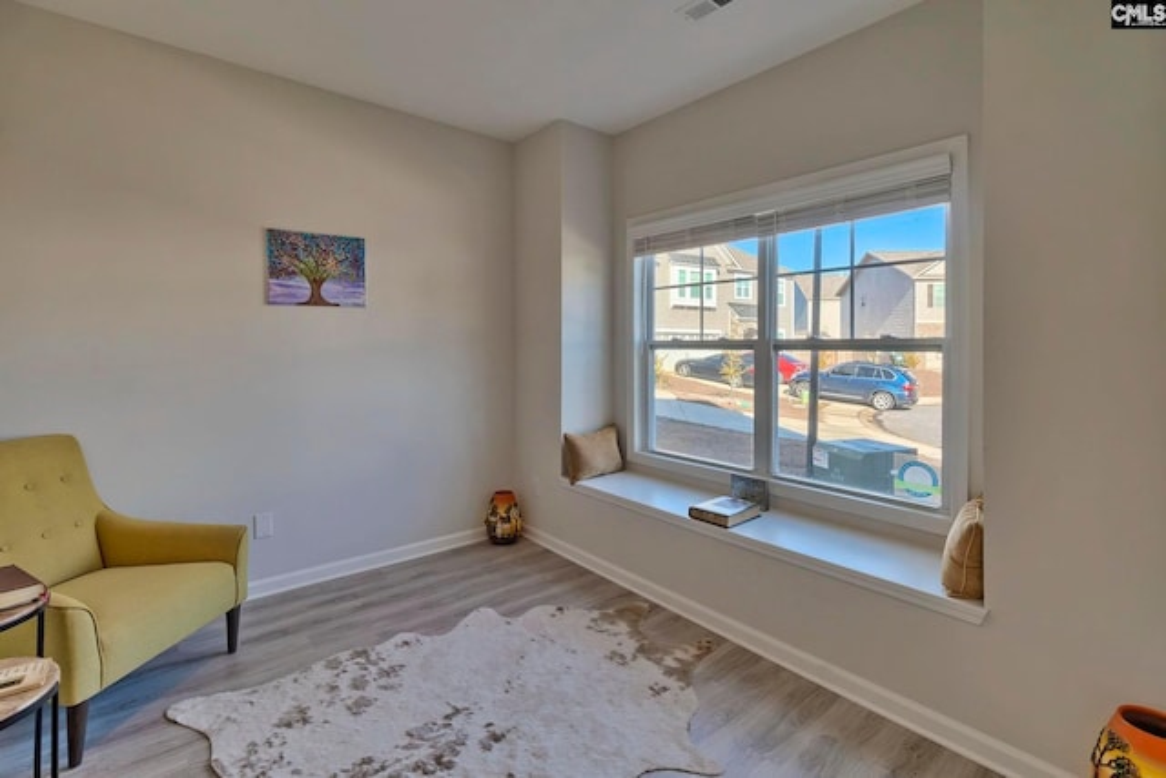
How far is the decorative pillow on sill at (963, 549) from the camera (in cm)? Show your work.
Edge pixels: (972, 498), (971, 601)
Real size ≈ 34.0 cm
Size in the image = √((972 − 971)² + (601 − 498)²) = 103 px
Focal length ≈ 550 px
Distance from the camera = focal length × real size / size in the image = 550 × 34.0 / 103 = 181.6 cm
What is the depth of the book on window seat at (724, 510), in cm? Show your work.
Edge pixels: (693, 504), (754, 519)
Real size ≈ 30.2 cm
Size in the image = √((754 − 693)² + (519 − 504)²) = 63 px
Distance from the camera = focal length × real size / size in the image = 550 × 30.2 / 63 = 263.7 cm
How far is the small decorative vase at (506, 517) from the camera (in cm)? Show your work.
Edge pixels: (503, 489), (503, 545)
Real size ≈ 37.2 cm
Size in the image = 545 − 489 = 56 px
Distance from the camera = focal length × real size / size in the image = 550 × 37.2 / 56 = 365.4 cm
